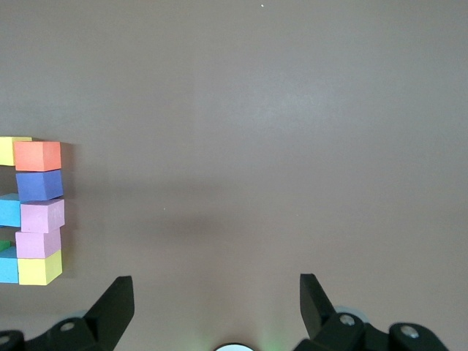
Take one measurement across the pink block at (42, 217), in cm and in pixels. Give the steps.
True size ≈ 6.7 cm
Edges: (42, 201), (42, 232)
Size in the image = 232 - 201 = 31 px
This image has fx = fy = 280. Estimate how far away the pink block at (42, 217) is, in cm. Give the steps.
Depth = focal length * true size / size in the image = 280 * 6.7 / 31 = 60.5 cm
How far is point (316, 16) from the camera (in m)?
0.602
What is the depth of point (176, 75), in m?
0.622
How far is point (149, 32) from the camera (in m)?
0.609
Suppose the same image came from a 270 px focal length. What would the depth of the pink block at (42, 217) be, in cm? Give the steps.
Depth = focal length * true size / size in the image = 270 * 6.7 / 31 = 58.4 cm
